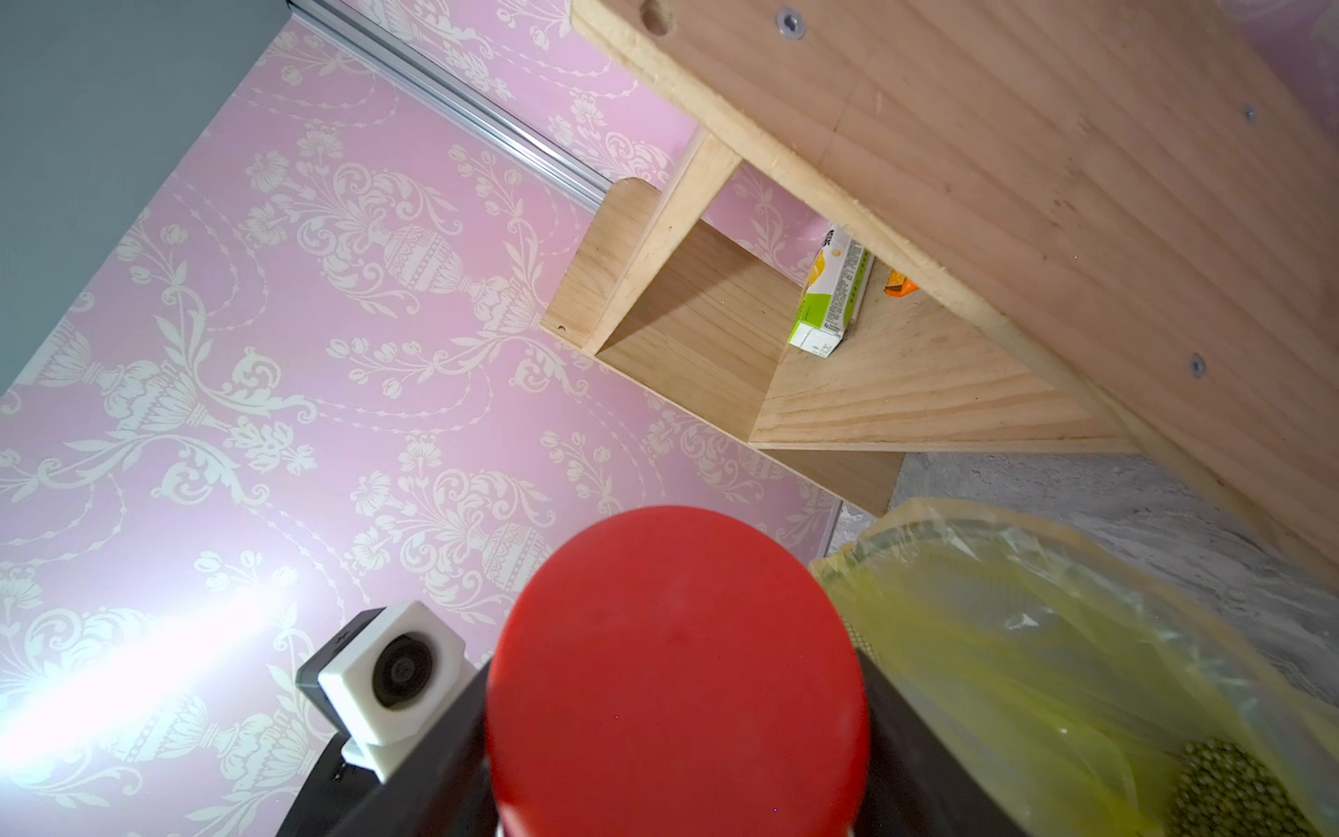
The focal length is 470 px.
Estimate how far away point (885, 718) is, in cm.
7.8
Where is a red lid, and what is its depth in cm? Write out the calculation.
Location: (676, 687)
Opposite edges: (491, 672), (860, 672)
Apparent span = 860 - 491 = 369 px
Physical span ≈ 6.0 cm
Distance = focal length * physical span / apparent span = 470 * 6.0 / 369 = 7.6 cm
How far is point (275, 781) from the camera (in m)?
0.535
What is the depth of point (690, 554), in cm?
8.7
